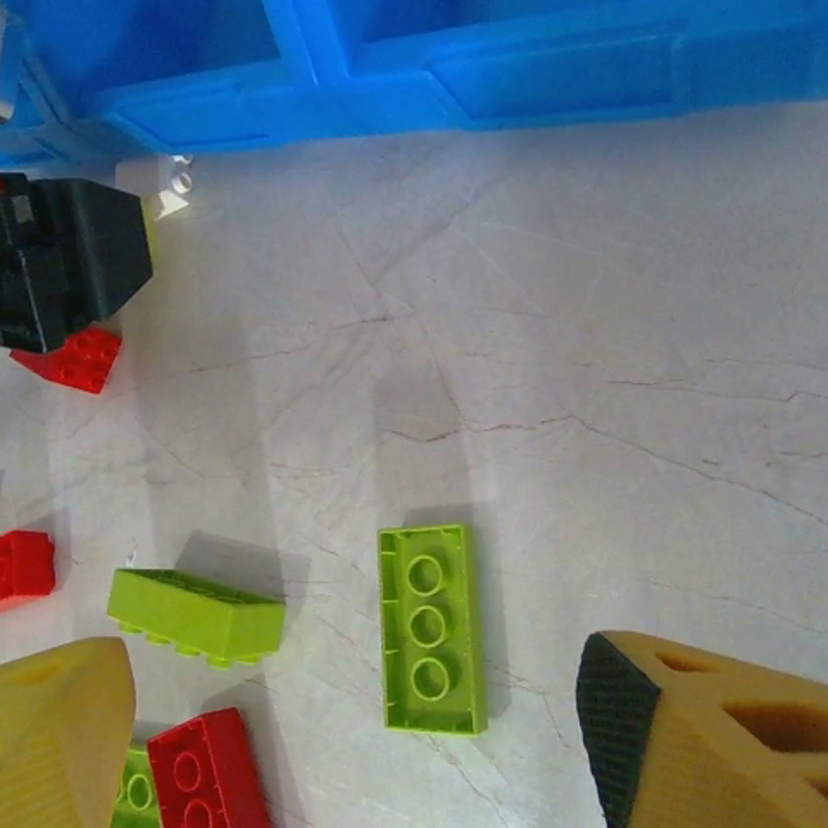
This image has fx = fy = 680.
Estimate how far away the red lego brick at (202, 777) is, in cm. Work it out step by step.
Real size ≈ 3.8 cm
Edge pixels: (155, 788), (254, 766)
Size in pixels = √((254 - 155)² + (788 - 766)²) = 101 px
Distance from the camera = focal length · real size / size in pixels = 680 · 3.8 / 101 = 25.6 cm
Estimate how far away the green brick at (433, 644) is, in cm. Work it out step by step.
Real size ≈ 6.3 cm
Edge pixels: (428, 528), (437, 732)
Size in pixels = √((437 - 428)² + (732 - 528)²) = 204 px
Distance from the camera = focal length · real size / size in pixels = 680 · 6.3 / 204 = 21.0 cm
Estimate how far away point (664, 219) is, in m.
0.216
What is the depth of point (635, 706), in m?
0.076
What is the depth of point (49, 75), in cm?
29.6
